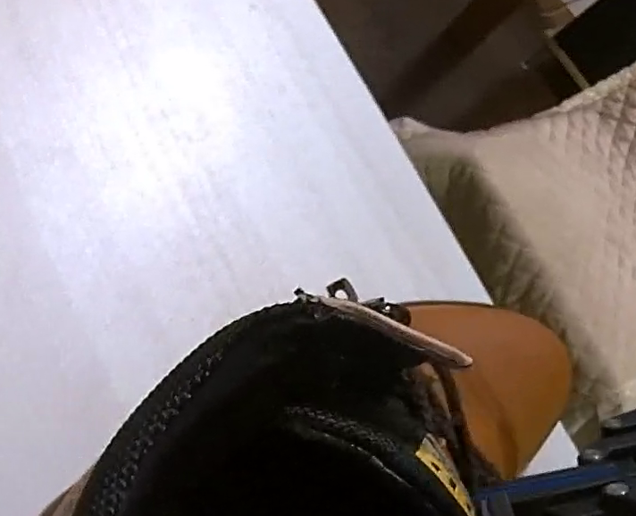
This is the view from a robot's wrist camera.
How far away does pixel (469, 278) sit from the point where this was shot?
0.38 m

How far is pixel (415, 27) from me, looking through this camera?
1.53 m

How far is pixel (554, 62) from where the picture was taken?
1.70 m

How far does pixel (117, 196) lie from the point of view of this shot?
0.30 m

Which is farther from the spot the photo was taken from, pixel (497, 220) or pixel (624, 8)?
Pixel (624, 8)

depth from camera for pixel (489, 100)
1.54 m

